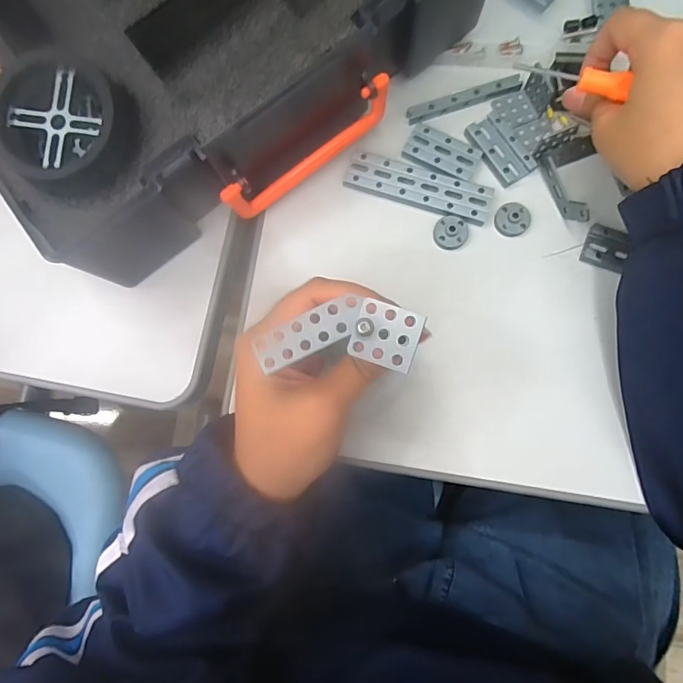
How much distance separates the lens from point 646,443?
25.0 cm

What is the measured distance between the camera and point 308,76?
23.2 cm

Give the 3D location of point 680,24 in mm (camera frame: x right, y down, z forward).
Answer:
(165, -155, 215)

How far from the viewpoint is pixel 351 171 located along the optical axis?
0.291m

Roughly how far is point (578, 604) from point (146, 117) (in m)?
0.478

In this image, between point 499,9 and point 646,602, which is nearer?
point 499,9

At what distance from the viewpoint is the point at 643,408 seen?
244 mm

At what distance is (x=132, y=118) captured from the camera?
23.8cm

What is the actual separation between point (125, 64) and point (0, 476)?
0.531 metres

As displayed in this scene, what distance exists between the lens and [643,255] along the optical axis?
0.236 m

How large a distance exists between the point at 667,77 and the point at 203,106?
0.759 ft

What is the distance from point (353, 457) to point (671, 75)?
0.833ft

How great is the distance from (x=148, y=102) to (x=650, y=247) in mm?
276

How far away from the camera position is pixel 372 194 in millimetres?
290

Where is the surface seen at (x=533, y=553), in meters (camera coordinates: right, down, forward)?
(0.173, 0.191, 0.404)

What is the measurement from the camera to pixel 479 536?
16.38 inches

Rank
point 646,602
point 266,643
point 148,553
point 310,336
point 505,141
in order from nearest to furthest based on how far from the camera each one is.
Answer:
point 310,336
point 148,553
point 266,643
point 505,141
point 646,602

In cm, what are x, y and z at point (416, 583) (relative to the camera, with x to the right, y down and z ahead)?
(6.4, 20.6, 38.2)

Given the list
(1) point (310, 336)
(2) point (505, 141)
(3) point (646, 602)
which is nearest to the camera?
(1) point (310, 336)

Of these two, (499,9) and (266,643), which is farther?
(499,9)

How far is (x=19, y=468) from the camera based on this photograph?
0.559m

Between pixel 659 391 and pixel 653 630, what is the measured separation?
28.4cm

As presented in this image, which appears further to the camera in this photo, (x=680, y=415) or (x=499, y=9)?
(x=499, y=9)
